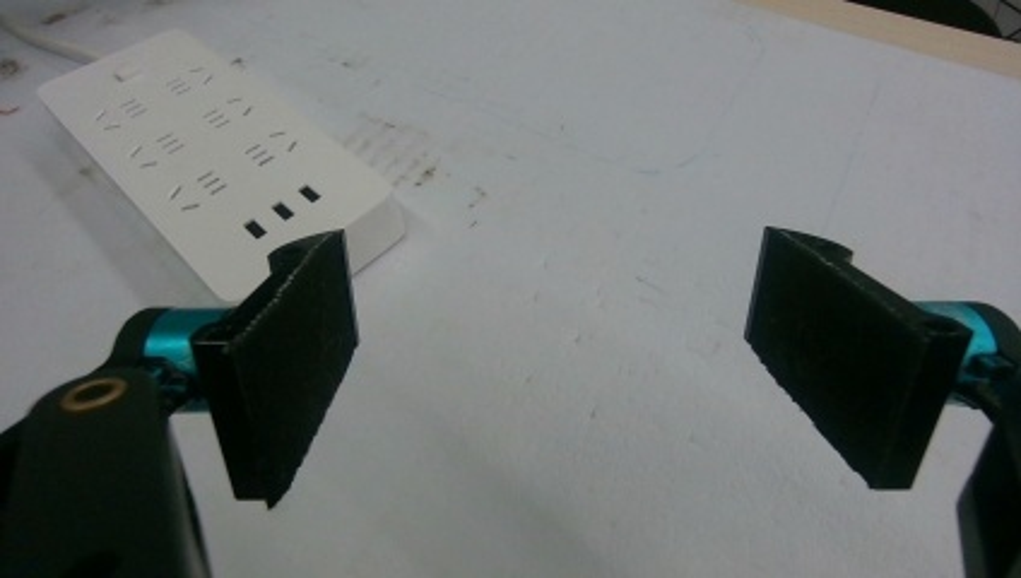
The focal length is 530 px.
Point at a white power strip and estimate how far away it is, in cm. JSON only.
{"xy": [234, 174], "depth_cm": 24.3}
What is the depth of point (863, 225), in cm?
25.3
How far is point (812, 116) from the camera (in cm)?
30.1
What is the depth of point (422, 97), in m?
0.32
